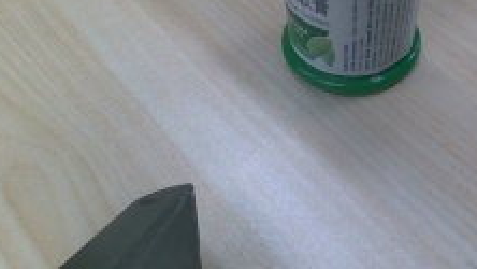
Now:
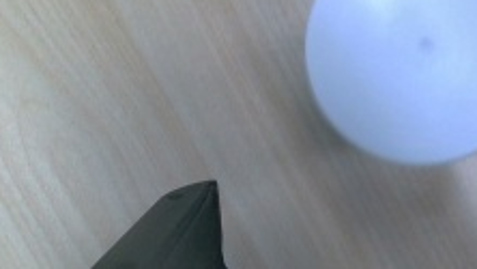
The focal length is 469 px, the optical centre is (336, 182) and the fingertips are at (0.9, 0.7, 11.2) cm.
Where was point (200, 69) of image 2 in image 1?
[174, 76]
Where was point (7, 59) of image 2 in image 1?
out of view
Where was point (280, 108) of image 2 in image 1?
[258, 89]
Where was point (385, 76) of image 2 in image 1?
out of view
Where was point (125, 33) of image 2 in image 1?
[100, 65]
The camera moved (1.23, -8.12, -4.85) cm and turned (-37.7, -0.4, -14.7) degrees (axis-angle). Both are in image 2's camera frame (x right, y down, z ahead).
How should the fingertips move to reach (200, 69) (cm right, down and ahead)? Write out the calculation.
Match in image 1: (174, 76)
Lens distortion: small
Without the rotation = (174, 76) rotated by (37.7, 0.4, 14.7) degrees = (191, -457)
Shift in y = -457 - 69 = -526 px
Pixels from centre = -457 - 182 = -639 px
Depth = (focal length * move down - pixels from centre * move ahead) / shift = (469 * (-8.12) - (-639) * (-4.85)) / (-526) = (-3808.28 - 3099.15) / (-526) = -6907.43 / (-526) = 13.1 cm
Right of the camera = (x - centre x) * depth / focal length = (200 - 336) * 13.1 / 469 = -3.8 cm
Down from the camera = (y - centre y) * depth / focal length = (69 - 182) * 13.1 / 469 = -3.2 cm
Offset = (right, down, depth) - fingertips = (-3.8, -3.2, 13.1) - (0.9, 0.7, 11.2) = (-4.7, -3.9, 1.9) cm
Between the fingers? no
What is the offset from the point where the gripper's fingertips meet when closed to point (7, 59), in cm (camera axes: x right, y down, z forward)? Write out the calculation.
Match in image 1: out of view, so can't triangulate
Depth ~ 12.9 cm
Right of the camera ~ -9.2 cm
Down from the camera ~ -3.4 cm
Offset = (right, down, depth) - fingertips = (-9.2, -3.4, 12.9) - (0.9, 0.7, 11.2) = (-10.1, -4.1, 1.7) cm
Between the fingers? no
